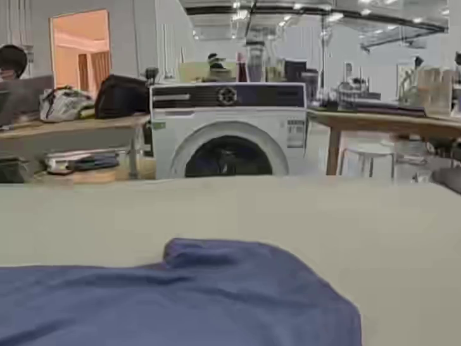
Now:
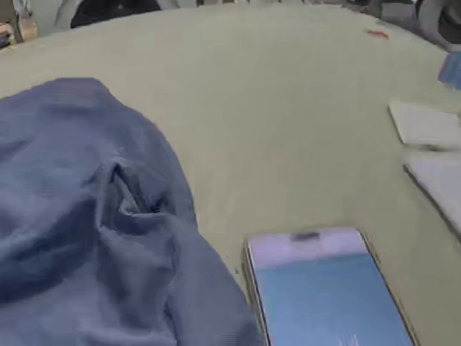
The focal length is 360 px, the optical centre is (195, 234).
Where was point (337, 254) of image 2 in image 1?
out of view
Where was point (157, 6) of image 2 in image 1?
[270, 164]
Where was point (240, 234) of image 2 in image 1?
out of view
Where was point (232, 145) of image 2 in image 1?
out of view
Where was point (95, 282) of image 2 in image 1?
out of view
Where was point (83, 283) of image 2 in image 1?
out of view
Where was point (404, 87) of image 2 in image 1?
out of view
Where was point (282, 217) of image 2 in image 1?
out of view
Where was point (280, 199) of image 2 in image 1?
out of view
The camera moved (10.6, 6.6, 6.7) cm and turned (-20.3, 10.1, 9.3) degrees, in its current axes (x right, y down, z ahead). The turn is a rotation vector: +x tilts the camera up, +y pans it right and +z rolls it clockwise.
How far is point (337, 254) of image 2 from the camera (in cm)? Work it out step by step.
Same point in image 1: out of view, so can't triangulate
Depth by eye: about 19.0 cm
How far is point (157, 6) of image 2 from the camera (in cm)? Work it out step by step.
Same point in image 1: (270, 164)
Lens distortion: too large to triangulate
Depth by eye: about 114.4 cm
